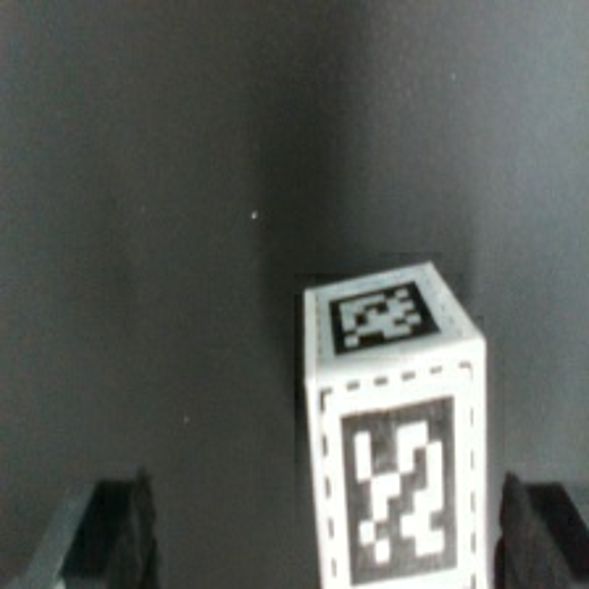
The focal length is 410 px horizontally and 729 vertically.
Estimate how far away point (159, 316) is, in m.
0.103
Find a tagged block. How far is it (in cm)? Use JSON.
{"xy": [395, 364], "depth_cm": 7.2}
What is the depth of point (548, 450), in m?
0.106
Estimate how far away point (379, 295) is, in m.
0.092
